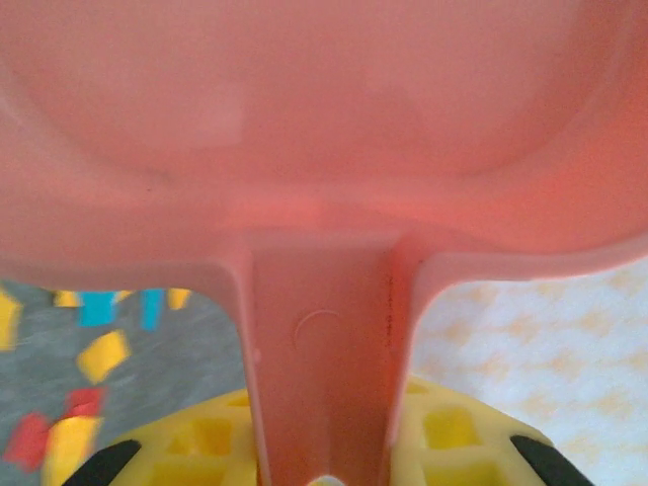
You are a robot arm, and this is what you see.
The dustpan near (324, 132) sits 8.5 centimeters from the camera.
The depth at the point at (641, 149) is 7.0 centimeters.
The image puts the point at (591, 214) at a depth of 6.9 centimeters.
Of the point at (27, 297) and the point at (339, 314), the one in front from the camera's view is the point at (339, 314).
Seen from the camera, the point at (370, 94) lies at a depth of 8.2 centimeters.
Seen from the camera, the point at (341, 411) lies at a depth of 7.1 centimeters.
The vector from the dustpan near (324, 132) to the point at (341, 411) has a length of 5.5 centimeters.
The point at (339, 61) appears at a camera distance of 8.0 centimeters.
